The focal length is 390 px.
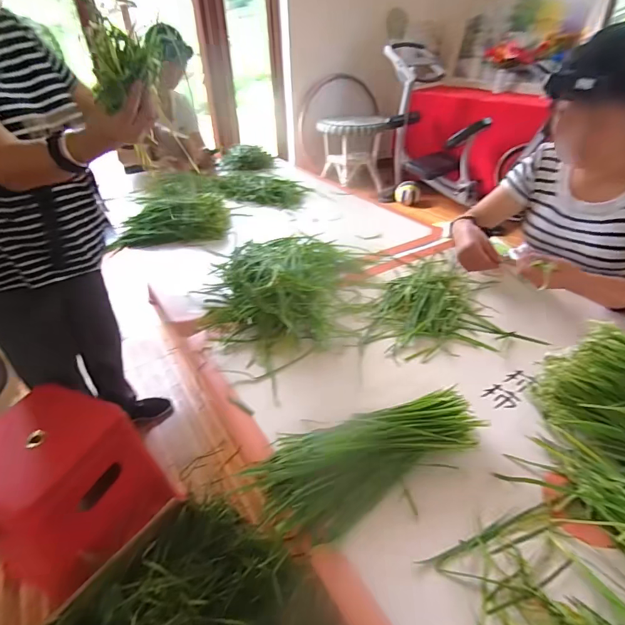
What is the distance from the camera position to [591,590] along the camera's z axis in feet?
1.295

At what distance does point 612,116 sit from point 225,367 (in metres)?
0.925

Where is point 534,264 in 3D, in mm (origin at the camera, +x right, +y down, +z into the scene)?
(400, -86, 700)

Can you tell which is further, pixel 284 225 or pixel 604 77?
pixel 284 225

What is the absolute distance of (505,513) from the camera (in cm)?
46.4

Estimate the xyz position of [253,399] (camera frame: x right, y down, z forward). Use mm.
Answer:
(-93, 138, 615)

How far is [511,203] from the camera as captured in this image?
1.048 metres

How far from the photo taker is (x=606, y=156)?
33.39 inches

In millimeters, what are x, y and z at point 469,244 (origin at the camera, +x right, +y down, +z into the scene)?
(346, -150, 858)

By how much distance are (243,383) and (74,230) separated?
61.3cm

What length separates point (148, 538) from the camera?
854mm

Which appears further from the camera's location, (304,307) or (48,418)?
(48,418)

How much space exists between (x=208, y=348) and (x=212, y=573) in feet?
1.548

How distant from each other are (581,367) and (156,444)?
1.338 meters

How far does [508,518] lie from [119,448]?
2.796 feet

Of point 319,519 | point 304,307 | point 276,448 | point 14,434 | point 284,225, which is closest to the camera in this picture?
point 319,519

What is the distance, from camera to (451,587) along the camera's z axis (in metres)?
0.405

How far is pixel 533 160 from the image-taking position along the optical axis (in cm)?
98.1

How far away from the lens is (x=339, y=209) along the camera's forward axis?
4.239 feet

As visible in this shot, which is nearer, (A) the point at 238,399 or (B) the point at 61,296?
(A) the point at 238,399

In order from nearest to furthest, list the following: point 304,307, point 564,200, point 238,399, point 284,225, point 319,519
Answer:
1. point 319,519
2. point 238,399
3. point 304,307
4. point 564,200
5. point 284,225

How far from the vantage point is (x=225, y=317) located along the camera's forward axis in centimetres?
75.6

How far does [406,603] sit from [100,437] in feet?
2.595
